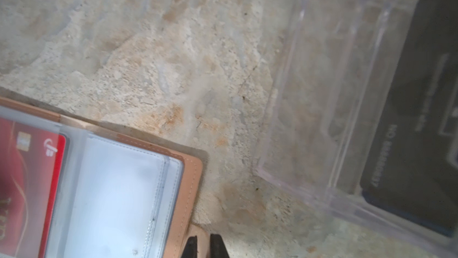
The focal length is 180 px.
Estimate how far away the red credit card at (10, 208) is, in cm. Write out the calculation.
Physical size ≈ 8.7 cm
Edges: (2, 253), (26, 125)
Size in the image = √((26 − 2)² + (253 − 125)²) = 130 px
Depth = focal length × physical size ÷ size in the image = 180 × 8.7 ÷ 130 = 12.0 cm
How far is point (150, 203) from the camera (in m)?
0.120
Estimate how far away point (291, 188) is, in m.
0.114
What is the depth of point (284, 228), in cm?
11.6
